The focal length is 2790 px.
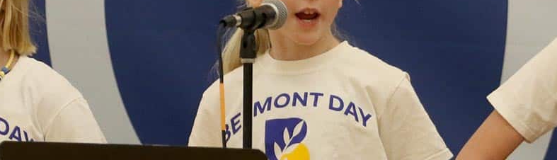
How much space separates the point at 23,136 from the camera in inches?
272

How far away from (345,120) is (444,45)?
1536 millimetres

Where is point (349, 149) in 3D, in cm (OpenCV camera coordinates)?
(18, 17, 695)

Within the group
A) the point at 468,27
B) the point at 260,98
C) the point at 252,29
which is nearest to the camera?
the point at 252,29

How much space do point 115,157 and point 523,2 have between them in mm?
3170

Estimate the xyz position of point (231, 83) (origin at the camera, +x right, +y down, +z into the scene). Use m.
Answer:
(-0.12, 0.01, 7.32)

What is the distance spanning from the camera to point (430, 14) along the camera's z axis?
333 inches

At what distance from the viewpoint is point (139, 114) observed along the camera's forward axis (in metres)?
9.00

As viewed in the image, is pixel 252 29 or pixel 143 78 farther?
pixel 143 78

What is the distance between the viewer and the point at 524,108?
6.89m

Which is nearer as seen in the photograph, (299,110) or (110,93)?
(299,110)

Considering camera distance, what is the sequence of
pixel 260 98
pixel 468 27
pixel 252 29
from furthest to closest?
pixel 468 27
pixel 260 98
pixel 252 29

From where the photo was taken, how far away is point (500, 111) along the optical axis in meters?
6.92

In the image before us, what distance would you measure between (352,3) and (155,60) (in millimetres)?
729

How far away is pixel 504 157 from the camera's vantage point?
7.05m

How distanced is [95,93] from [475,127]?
1355 mm

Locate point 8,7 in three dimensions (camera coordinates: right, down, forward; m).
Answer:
(-0.70, -0.19, 7.27)

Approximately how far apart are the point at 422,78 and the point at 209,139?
55.0 inches

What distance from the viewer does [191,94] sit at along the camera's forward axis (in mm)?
8943

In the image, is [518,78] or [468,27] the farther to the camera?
[468,27]

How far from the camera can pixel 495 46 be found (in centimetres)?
832

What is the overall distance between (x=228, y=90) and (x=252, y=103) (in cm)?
69

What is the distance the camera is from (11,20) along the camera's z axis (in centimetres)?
722
